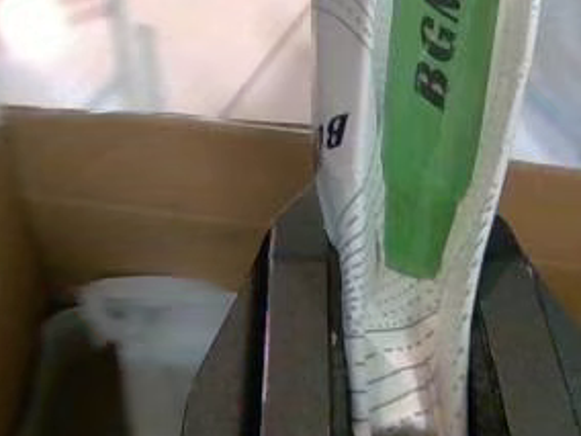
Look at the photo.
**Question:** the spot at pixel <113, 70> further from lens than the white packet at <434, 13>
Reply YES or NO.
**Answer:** YES

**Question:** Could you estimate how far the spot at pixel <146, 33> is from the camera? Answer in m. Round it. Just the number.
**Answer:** 1.00

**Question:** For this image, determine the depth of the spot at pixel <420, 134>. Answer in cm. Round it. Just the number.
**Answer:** 7

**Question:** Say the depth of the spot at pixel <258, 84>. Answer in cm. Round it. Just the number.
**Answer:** 99

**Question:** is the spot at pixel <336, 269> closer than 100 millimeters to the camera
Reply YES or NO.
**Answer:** YES

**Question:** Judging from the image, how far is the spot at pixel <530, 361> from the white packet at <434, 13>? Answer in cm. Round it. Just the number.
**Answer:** 3

